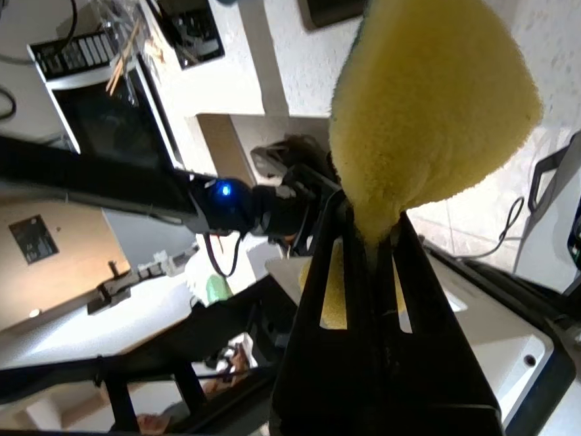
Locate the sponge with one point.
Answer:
[426, 100]

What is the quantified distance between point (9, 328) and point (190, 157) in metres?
2.61

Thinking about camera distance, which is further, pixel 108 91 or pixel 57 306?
pixel 57 306

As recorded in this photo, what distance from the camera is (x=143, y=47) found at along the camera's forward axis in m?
1.21

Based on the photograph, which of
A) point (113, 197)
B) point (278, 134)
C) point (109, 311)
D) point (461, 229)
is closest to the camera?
point (113, 197)

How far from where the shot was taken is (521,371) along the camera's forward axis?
39.8cm

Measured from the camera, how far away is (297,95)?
1.899 ft

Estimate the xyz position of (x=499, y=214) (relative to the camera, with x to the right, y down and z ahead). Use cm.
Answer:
(72.3, -1.5, 142.4)

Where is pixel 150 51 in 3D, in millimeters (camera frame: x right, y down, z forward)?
(-385, -462, 1209)

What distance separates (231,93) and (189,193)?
0.29m

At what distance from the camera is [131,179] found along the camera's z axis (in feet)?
1.80

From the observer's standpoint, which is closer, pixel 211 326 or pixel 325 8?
pixel 211 326

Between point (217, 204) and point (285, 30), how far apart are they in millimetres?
247

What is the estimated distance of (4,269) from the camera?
10.119 ft

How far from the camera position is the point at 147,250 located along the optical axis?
1.94m

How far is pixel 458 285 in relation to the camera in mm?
451

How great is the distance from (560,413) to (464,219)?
130.1cm

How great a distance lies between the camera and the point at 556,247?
1.00 metres
